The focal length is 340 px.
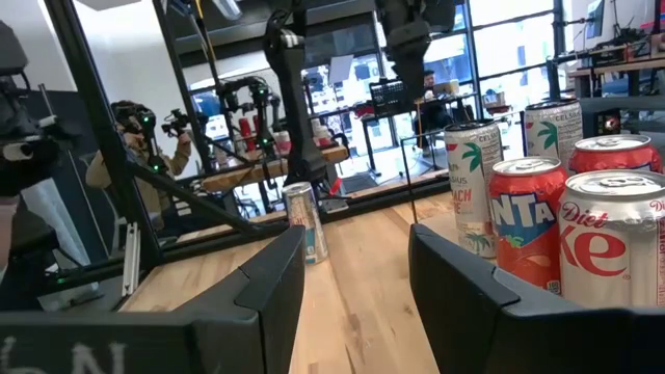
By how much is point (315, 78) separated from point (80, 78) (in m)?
2.913

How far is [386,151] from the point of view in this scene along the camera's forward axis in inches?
138.10

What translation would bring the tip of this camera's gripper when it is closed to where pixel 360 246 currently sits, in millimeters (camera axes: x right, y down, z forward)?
(36, 81, 492)

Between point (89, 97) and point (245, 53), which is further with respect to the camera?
point (245, 53)

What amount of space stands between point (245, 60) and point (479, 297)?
3.670 m

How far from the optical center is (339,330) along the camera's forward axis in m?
0.400

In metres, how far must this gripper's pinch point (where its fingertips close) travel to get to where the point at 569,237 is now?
0.182

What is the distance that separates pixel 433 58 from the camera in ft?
11.548

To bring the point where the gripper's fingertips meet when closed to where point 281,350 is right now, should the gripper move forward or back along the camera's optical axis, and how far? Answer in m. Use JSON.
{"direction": "back", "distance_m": 0.037}

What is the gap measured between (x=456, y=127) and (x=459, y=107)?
3.514 meters

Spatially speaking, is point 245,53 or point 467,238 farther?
point 245,53

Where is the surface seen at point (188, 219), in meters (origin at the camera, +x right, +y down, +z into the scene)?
(-0.357, 0.072, 0.832)

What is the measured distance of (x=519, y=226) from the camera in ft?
0.890

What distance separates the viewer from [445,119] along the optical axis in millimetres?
3570

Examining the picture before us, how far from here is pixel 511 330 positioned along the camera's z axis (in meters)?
0.062

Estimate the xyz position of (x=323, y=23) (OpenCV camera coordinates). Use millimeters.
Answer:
(-98, -1647, 3328)

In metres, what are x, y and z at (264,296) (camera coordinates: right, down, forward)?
(-0.013, 0.020, 0.063)

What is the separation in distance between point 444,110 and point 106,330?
380.3 cm

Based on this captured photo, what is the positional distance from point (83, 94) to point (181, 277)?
390 millimetres

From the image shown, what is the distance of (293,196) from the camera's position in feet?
1.786

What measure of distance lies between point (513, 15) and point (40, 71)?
4.125m

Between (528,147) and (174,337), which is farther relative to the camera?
(528,147)

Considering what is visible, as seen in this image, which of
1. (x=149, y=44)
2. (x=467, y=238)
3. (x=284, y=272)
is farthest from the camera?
(x=149, y=44)

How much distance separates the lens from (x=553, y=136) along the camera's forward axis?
357 millimetres

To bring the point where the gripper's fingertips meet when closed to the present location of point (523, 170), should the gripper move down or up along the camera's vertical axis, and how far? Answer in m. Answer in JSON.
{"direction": "up", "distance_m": 0.034}

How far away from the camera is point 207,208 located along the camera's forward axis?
74.2 centimetres

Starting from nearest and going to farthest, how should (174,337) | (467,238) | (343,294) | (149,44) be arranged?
(174,337), (467,238), (343,294), (149,44)
